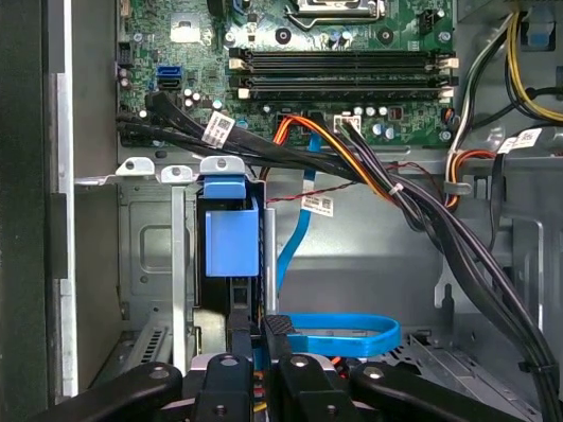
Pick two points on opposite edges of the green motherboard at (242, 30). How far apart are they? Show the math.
True size ~ 24.5 cm
Edges: (119, 30), (452, 30)
Size in pixels = 452 - 119 = 333 px
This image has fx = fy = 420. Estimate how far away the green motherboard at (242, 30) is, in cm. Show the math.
Distance = focal length * true size / size in pixels = 420 * 24.5 / 333 = 30.9 cm
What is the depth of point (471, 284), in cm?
20.7
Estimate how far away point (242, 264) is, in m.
0.17
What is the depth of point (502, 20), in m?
0.31
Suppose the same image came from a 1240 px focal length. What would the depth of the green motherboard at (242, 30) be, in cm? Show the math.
Distance = focal length * true size / size in pixels = 1240 * 24.5 / 333 = 91.2 cm
